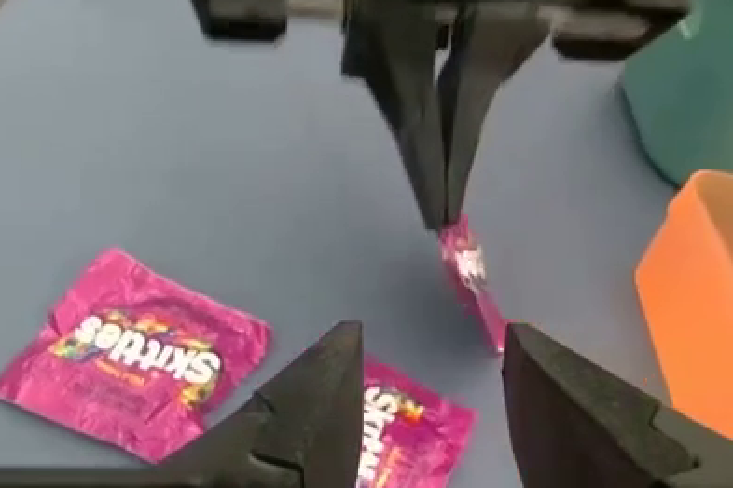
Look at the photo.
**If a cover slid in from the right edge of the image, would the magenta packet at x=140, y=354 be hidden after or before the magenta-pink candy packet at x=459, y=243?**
After

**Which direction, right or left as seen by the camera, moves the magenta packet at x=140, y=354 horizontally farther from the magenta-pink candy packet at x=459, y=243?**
Left

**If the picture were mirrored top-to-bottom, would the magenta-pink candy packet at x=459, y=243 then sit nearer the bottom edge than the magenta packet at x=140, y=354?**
Yes

